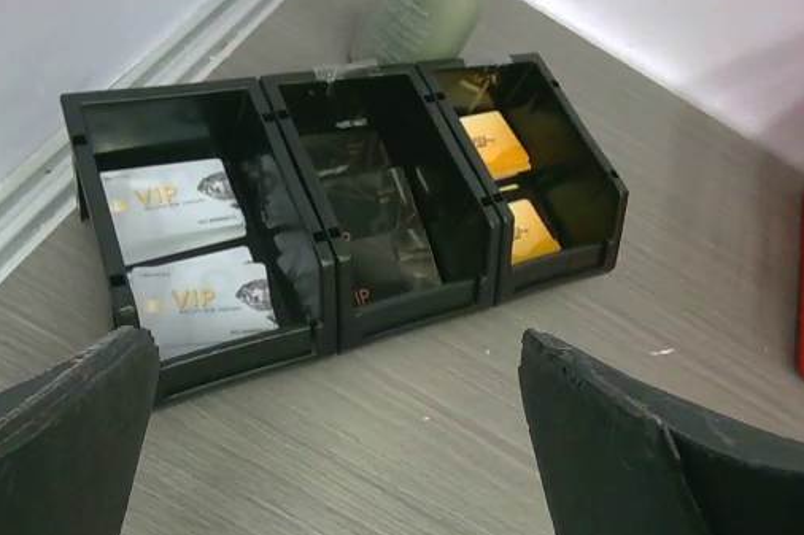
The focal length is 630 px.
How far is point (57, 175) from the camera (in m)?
0.44
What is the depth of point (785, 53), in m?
0.63
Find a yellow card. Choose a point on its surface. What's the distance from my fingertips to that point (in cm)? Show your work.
Where the fingertips would meet: at (337, 346), depth ≈ 14.9 cm
Yellow card: at (506, 159), depth ≈ 50.8 cm
Forward = object depth − fingertip depth = 50.8 − 14.9 = 35.9 cm
Right of the fingertips ≈ 12.9 cm
Down from the fingertips ≈ -10.8 cm
Distance = √(forward² + right² + down²) = √(35.9² + 12.9² + (-10.8)²) = 39.6 cm
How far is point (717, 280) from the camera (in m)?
0.55
